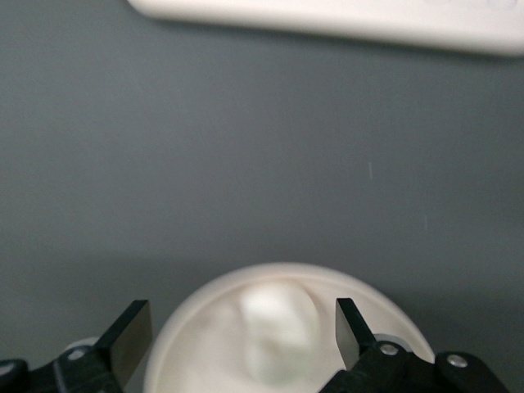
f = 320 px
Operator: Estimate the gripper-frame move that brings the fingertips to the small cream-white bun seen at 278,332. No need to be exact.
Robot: Travel 20 mm right, 37 mm down and 58 mm forward.
